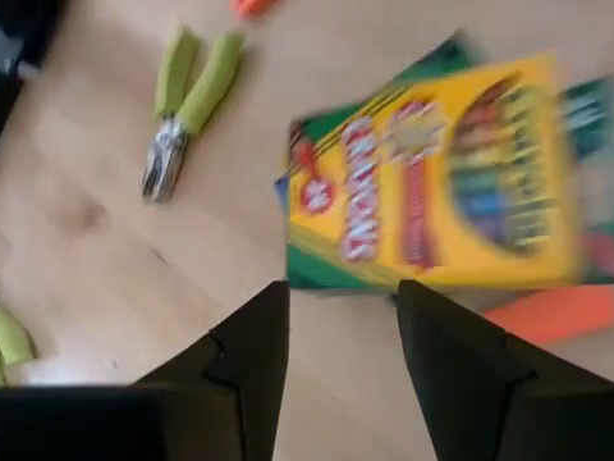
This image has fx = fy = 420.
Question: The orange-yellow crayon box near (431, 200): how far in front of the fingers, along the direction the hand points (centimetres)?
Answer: The fingertips would draw level with the orange-yellow crayon box after a forward move of 3.7 cm.

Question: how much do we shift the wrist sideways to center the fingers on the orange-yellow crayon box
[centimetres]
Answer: Compared with the fingertips, the orange-yellow crayon box sits off to the side by 3.0 cm right.

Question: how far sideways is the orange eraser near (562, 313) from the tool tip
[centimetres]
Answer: Compared with the fingertips, the orange eraser near (562, 313) sits off to the side by 9.6 cm right.

